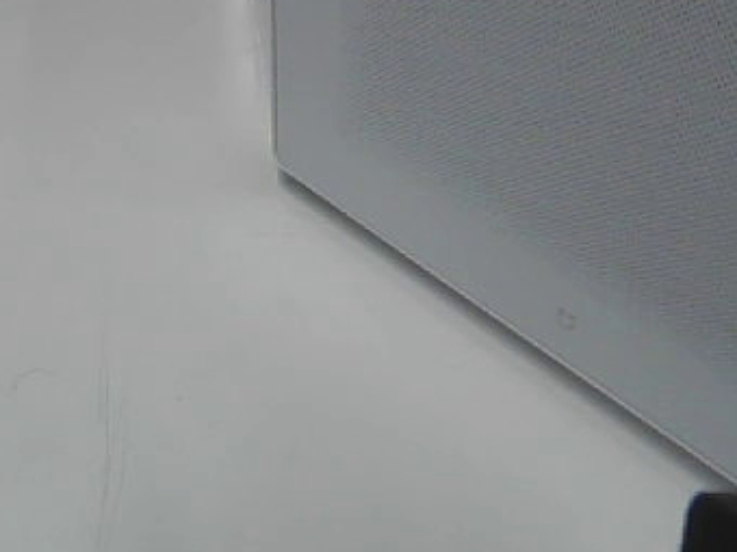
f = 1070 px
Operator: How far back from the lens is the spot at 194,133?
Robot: about 22.3in
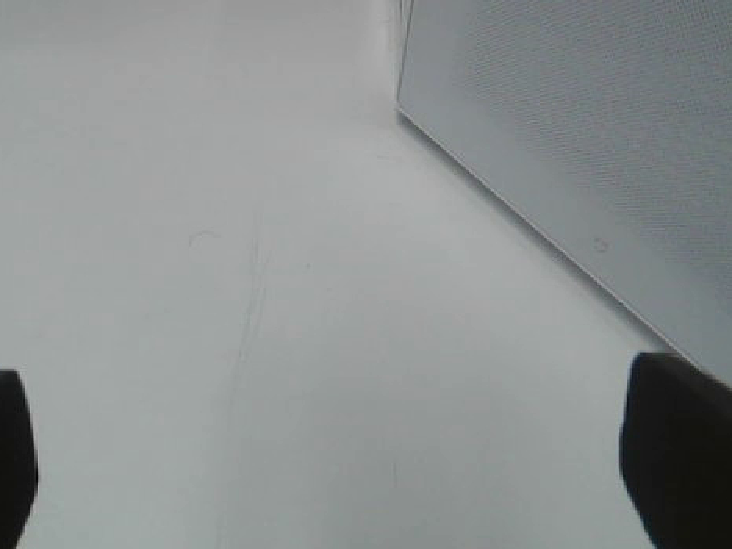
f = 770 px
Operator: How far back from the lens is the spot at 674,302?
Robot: about 16.4in
